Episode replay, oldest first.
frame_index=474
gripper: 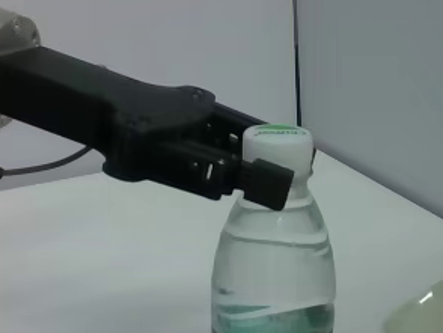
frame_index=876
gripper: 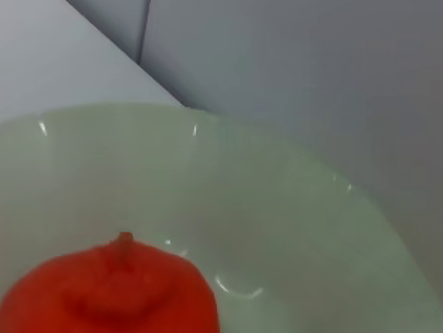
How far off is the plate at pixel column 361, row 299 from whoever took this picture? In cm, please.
37.5

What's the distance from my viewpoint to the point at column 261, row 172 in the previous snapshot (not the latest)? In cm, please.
40.7

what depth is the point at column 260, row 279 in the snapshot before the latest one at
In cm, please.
42.3

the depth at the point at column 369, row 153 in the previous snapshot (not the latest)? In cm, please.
86.7

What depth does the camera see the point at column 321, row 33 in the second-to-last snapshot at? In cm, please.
91.3

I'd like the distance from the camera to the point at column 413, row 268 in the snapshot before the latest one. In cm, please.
67.8

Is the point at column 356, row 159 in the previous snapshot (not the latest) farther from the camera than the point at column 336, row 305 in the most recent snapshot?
Yes.

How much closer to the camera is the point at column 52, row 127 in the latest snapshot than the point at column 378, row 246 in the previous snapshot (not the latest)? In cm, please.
33.4

